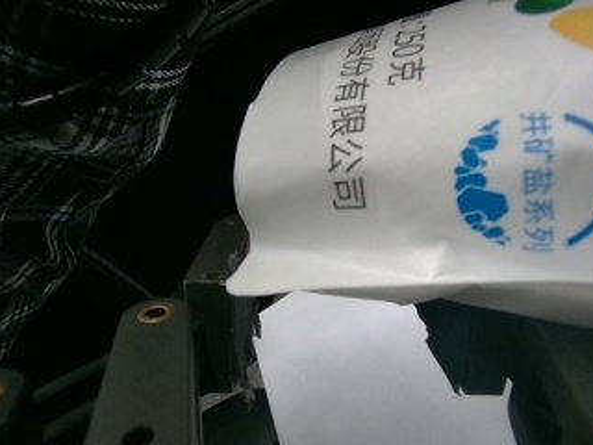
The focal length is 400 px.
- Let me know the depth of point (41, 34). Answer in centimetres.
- about 11.2 cm
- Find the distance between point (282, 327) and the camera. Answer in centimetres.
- about 38.6 cm
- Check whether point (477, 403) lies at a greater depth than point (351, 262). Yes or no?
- yes
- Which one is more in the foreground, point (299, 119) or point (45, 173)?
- point (299, 119)
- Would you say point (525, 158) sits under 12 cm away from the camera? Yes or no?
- yes
